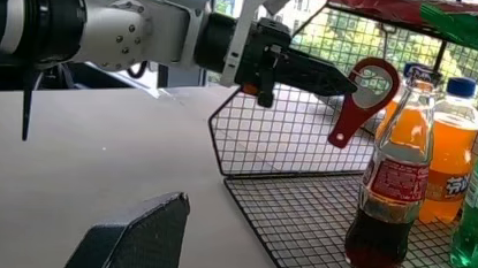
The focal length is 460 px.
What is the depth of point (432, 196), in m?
0.468
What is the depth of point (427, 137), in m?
0.364
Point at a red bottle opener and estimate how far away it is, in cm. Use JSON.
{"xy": [376, 78], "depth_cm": 40.5}
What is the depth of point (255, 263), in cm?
36.9
